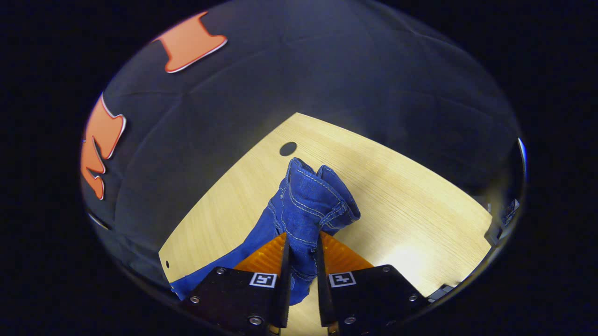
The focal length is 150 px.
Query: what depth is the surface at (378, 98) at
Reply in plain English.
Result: From the viewpoint of this photo, the surface at (378, 98) is 18.9 inches away.
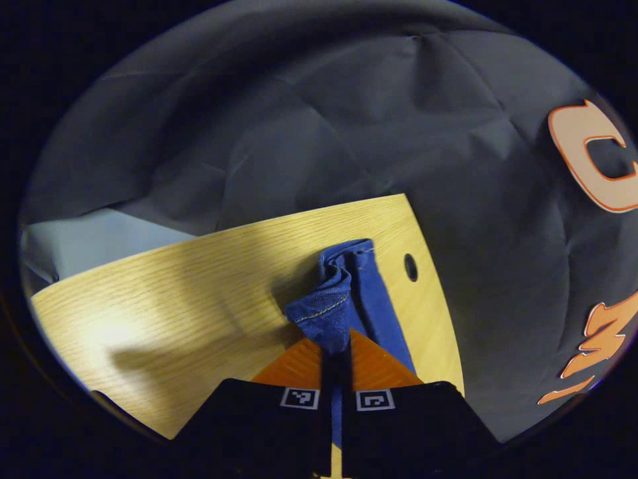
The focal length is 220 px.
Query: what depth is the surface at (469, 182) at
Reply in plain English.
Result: From the viewpoint of this photo, the surface at (469, 182) is 14.1 inches away.
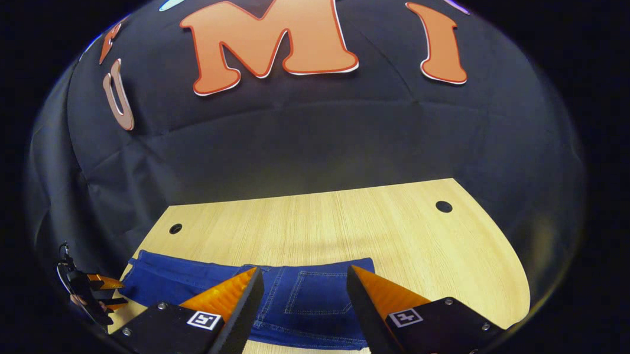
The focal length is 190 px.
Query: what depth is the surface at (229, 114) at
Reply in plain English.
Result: From the viewpoint of this photo, the surface at (229, 114) is 17.2 inches away.
